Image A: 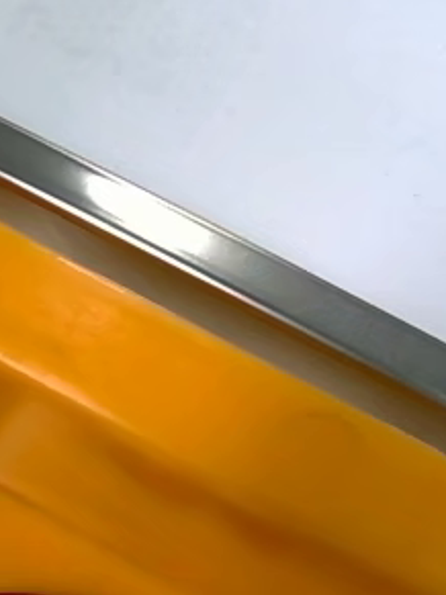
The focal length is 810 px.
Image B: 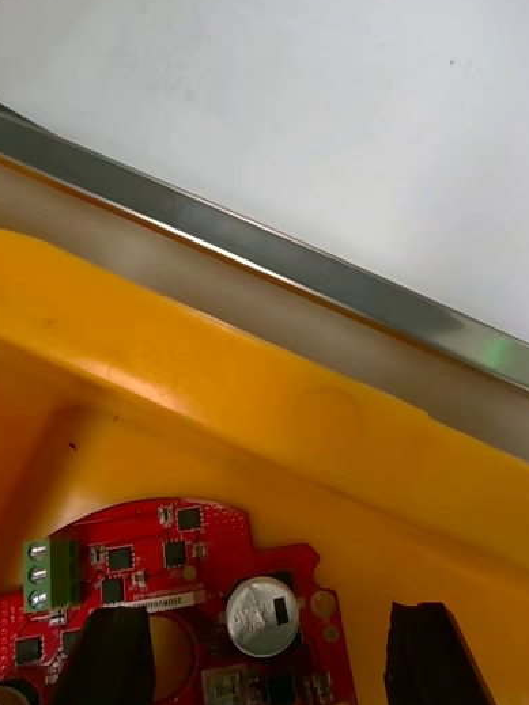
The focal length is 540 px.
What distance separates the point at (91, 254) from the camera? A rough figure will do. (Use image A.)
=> Maybe 15 centimeters.
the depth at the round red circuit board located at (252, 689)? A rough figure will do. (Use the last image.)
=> I'd say 12 centimeters.
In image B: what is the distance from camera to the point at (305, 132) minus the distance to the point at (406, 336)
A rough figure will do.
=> About 4 centimeters further away.
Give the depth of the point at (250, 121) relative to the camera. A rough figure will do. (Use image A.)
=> It's roughly 19 centimeters from the lens.
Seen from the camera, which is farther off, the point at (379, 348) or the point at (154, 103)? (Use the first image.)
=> That's the point at (154, 103).
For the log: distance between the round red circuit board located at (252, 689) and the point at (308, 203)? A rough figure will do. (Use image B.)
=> Looks like 13 centimeters.
